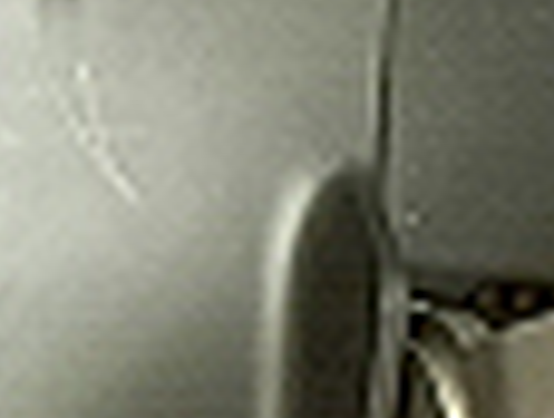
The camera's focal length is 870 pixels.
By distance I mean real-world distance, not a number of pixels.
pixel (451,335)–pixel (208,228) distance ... 0.101 m
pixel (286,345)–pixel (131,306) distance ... 0.060 m
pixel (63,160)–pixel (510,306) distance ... 0.203 m
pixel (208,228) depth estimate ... 0.334 m
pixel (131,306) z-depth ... 0.326 m
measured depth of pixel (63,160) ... 0.325 m
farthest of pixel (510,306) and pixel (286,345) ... pixel (510,306)
